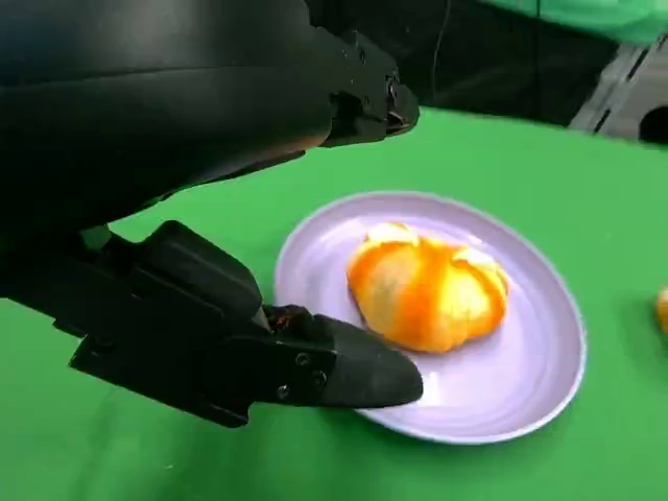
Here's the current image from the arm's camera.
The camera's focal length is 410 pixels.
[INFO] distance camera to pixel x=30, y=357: 223mm
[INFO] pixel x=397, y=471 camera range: 203mm
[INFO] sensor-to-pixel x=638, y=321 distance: 297mm
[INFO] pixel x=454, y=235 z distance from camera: 327mm
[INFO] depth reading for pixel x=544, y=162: 461mm
